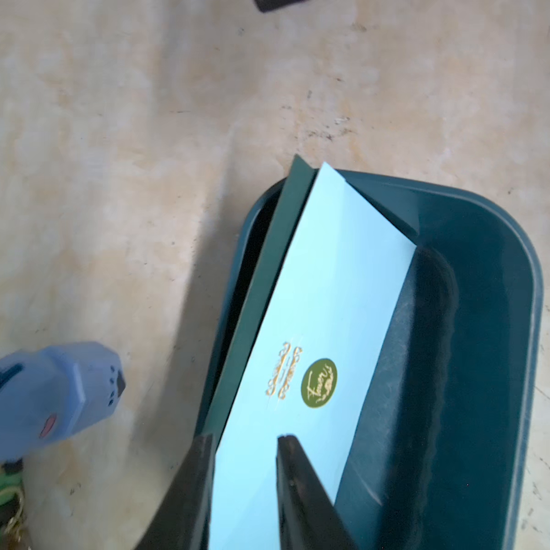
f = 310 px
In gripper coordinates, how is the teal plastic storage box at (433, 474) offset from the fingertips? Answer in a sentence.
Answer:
Move 12.5 centimeters right, 11.8 centimeters down and 6.6 centimeters forward.
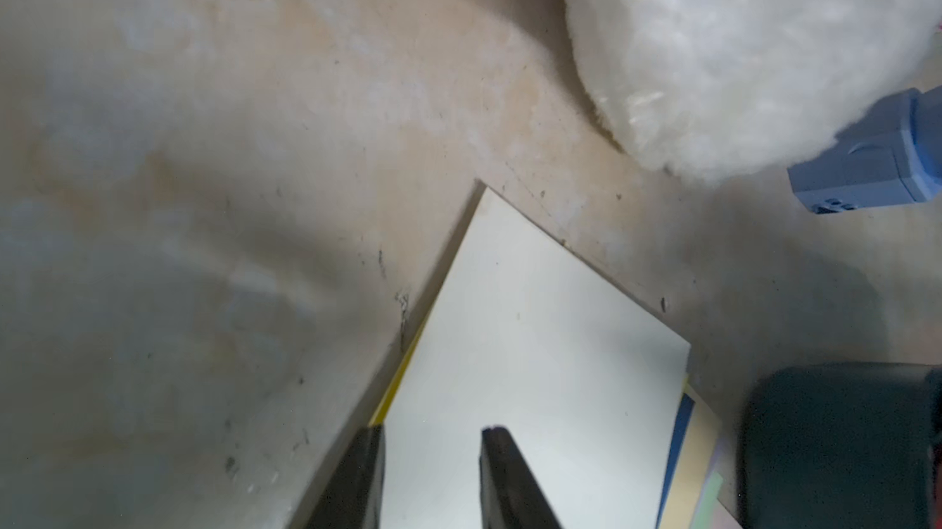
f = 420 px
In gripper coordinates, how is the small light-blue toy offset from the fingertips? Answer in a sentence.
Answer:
Move 25.5 centimeters right, 1.7 centimeters up and 15.0 centimeters forward.
